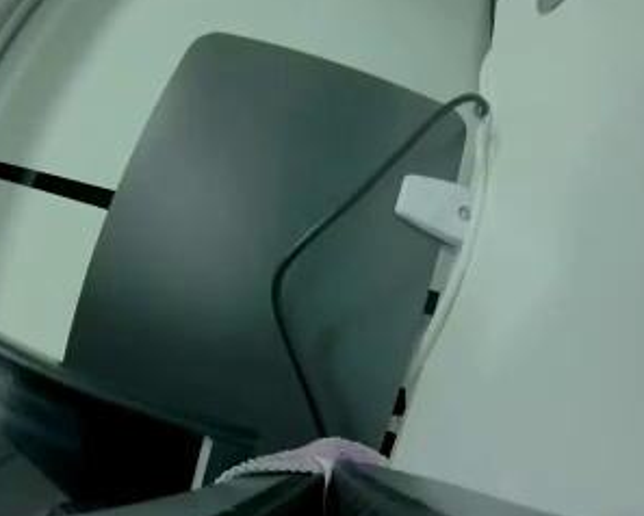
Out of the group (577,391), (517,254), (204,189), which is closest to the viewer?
(577,391)

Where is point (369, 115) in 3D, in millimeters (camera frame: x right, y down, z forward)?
(38, -114, 256)

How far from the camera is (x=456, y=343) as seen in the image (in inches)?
8.57

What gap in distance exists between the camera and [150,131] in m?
0.235

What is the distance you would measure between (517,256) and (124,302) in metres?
0.266

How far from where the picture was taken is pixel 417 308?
0.766 ft

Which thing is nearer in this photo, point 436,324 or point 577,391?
point 577,391

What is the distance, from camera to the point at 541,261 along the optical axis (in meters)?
0.171

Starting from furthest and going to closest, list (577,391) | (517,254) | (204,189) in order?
(204,189)
(517,254)
(577,391)

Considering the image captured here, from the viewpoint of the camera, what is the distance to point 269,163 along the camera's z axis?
0.240 meters

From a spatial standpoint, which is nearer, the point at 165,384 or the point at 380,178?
the point at 165,384

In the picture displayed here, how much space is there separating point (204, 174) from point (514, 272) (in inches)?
8.72

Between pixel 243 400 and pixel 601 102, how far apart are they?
0.296m

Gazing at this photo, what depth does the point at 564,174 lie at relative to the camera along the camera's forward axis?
17.3 cm

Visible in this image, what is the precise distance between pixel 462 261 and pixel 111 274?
0.846ft

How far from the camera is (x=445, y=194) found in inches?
9.73

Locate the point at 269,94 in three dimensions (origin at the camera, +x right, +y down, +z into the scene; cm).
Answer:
(-4.1, -13.1, 25.1)

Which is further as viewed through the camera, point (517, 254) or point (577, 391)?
point (517, 254)

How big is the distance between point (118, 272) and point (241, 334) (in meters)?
0.101

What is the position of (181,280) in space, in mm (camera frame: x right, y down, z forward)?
(-98, 14, 218)

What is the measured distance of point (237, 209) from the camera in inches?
9.09

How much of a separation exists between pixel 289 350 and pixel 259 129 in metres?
0.166

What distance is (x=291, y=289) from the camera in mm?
228
